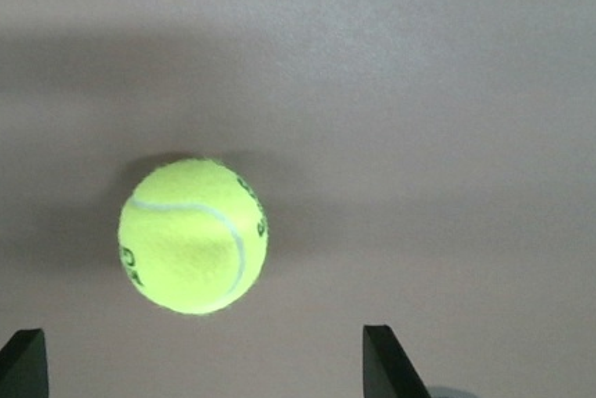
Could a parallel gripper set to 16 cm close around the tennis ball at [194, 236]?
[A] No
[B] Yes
B
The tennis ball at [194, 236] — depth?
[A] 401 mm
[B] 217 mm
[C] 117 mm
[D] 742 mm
B
